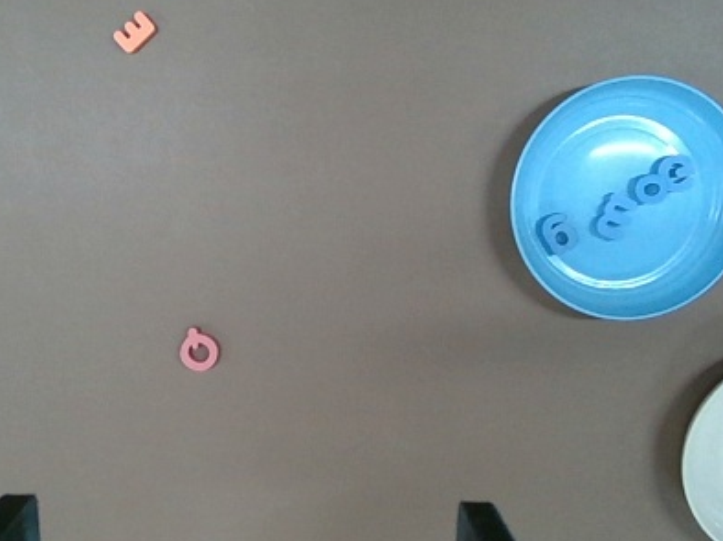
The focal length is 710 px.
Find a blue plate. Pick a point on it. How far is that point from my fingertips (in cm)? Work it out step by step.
Where the fingertips would meet: pixel (249, 534), depth ≈ 16.4 cm
Blue plate: pixel (632, 184), depth ≈ 58.6 cm
Forward = object depth − fingertip depth = 58.6 − 16.4 = 42.2 cm
Right of the fingertips ≈ 29.0 cm
Down from the fingertips ≈ -13.0 cm
Distance = √(forward² + right² + down²) = √(42.2² + 29.0² + (-13.0)²) = 52.8 cm
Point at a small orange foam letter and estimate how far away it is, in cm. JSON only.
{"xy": [138, 30], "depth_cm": 58.3}
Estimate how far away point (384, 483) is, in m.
0.633
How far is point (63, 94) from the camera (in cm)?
59.5
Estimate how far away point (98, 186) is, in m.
0.604
